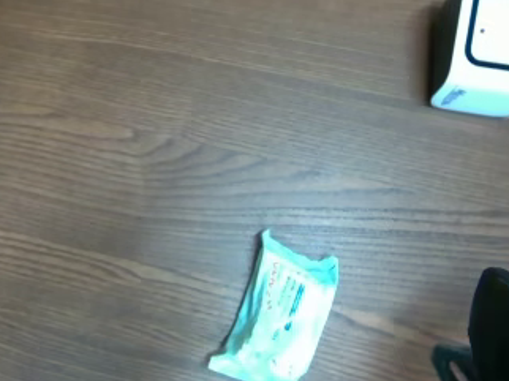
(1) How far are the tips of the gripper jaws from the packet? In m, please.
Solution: 0.378
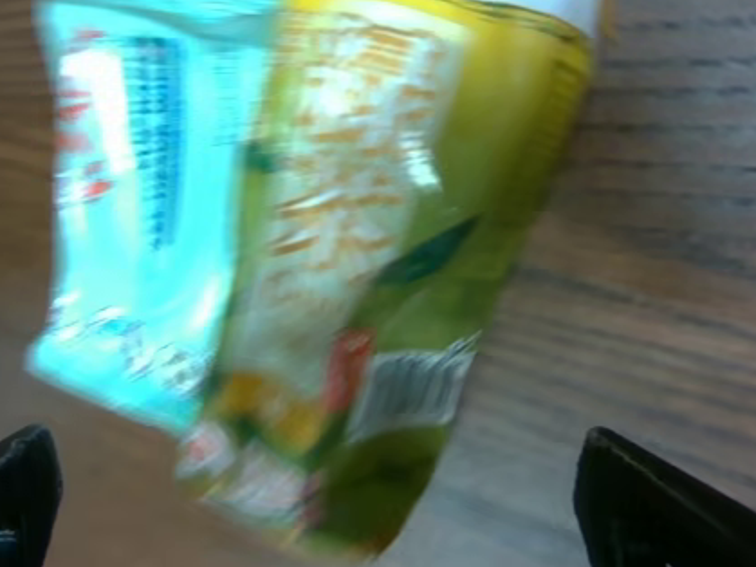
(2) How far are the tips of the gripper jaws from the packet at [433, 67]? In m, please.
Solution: 0.068
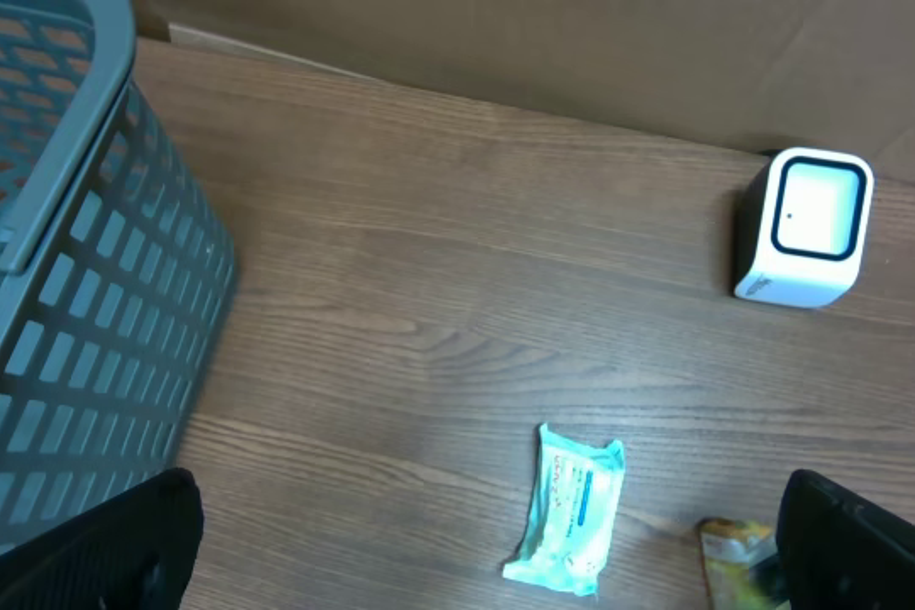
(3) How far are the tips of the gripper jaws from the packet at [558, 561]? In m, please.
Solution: 0.378
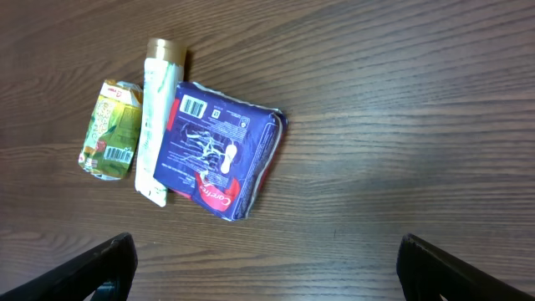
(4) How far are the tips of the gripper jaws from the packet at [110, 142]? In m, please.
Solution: 0.345
